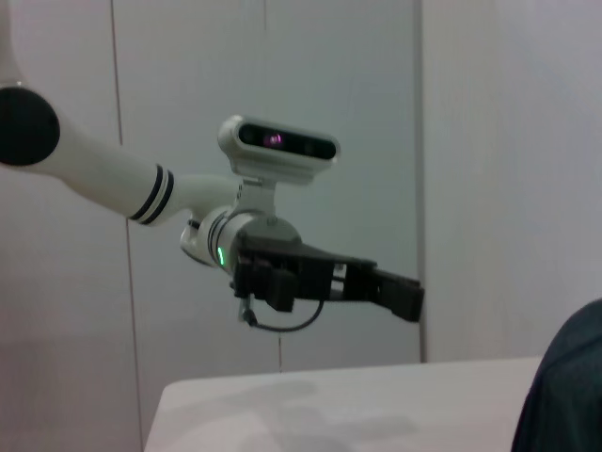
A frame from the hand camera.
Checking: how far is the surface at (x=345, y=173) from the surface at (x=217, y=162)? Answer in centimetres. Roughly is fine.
33 cm
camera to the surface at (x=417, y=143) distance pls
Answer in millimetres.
1459 mm
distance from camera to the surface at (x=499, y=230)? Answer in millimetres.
1029 mm
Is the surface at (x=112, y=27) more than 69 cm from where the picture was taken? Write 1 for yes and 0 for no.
1
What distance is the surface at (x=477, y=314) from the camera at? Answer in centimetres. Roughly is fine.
115 cm
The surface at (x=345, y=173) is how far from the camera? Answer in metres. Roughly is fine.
1.47 m
